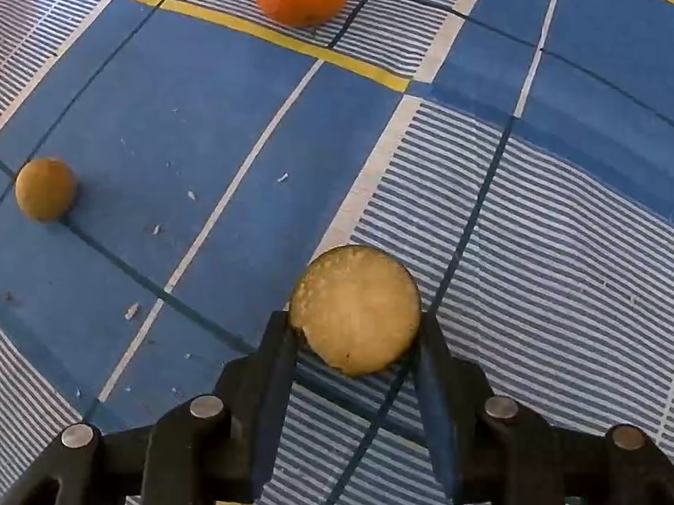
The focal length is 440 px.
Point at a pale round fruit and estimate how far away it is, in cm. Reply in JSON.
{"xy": [355, 309], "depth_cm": 10.4}
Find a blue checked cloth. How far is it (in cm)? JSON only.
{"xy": [609, 209], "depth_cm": 13.6}
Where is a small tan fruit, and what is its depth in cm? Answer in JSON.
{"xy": [45, 187], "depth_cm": 12.4}
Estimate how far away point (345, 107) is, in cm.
15.3
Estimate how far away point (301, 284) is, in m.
0.111
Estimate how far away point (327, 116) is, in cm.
15.2
